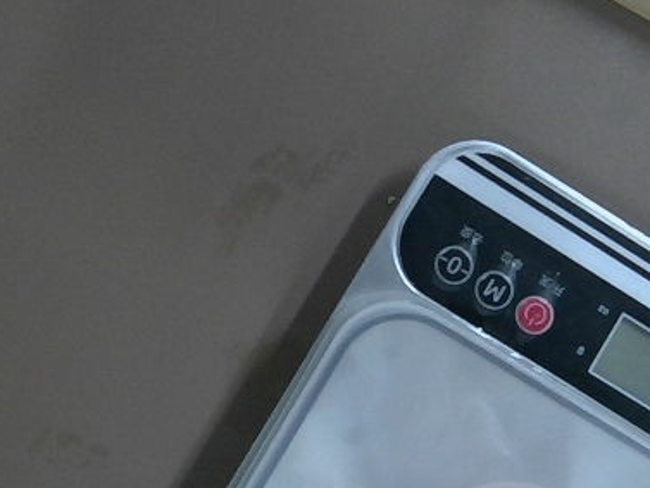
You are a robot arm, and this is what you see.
Q1. Say the depth of pixel (x=340, y=56). Tell me briefly.
A1. Roughly 10.2 in from the viewpoint.

Q2. Report the point-to-point distance between pixel (x=256, y=19) and pixel (x=618, y=175). Tell me briefly.
A2. Somewhere around 5.0 in.

Q3. the camera and pixel (x=364, y=371) more than 4 in apart? True or false?
A3. true

Q4. What's the length of the vector from pixel (x=249, y=335) to pixel (x=447, y=316)? Tell me briefly.
A4. Approximately 2.6 in.

Q5. Are the camera and pixel (x=295, y=2) separated by more than 20 in? True or false?
A5. false

